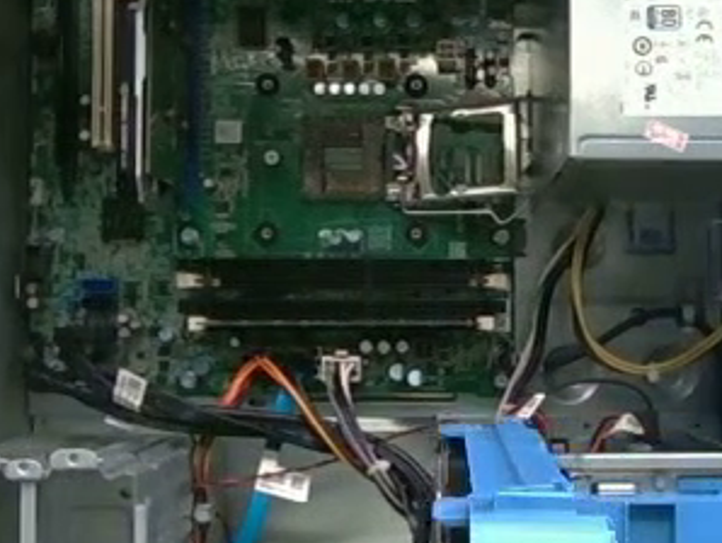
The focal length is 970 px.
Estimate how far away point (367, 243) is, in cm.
48.3
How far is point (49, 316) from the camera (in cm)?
47.8
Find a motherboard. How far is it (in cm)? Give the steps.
Location: (279, 144)
Endpoints: (31, 147), (523, 161)
Apparent size = √((523 - 31)² + (161 - 147)²) = 492 px
Actual size ≈ 24.6 cm
Depth = focal length · actual size / apparent size = 970 · 24.6 / 492 = 48.5 cm
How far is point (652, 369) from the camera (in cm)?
43.7
